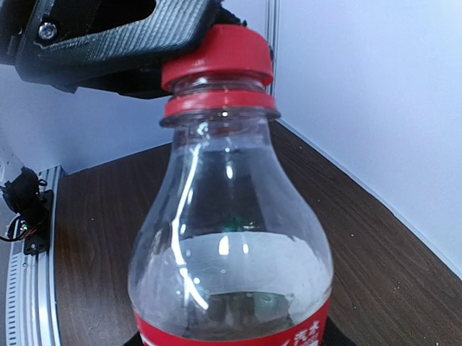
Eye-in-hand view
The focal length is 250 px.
Sorting the bottle seen at 232,268 and the red cap seen at 232,48 by pixel row counted from the top, largest first, which ends up first in the list: the red cap seen at 232,48 or the bottle seen at 232,268?
A: the red cap
B: the bottle
B
If you swept your eyes down from the top edge of the picture, which of the red cap seen at 232,48 or the bottle seen at 232,268 would you come to first?
A: the bottle
B: the red cap
B
